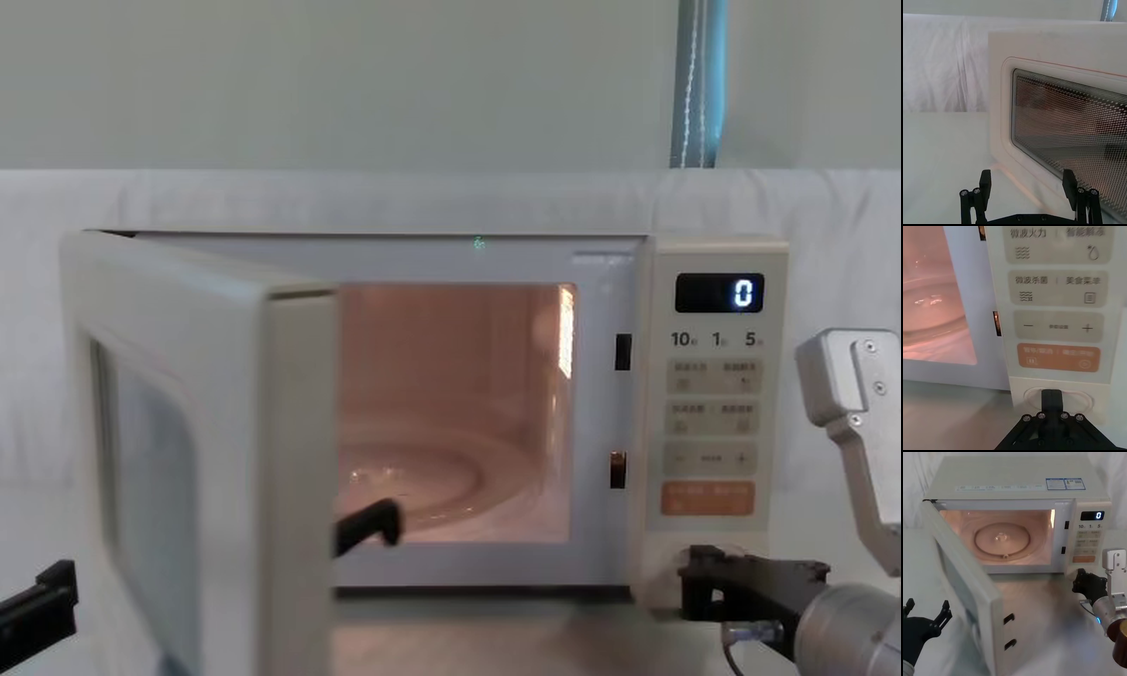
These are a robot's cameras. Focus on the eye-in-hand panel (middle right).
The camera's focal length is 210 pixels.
Estimate depth: the orange key at (1058, 357). Report lengths in cm. Digits only.
Answer:
15.5
length the orange key at (1058, 357) please
Report lengths in cm. Digits only.
Answer:
5.9
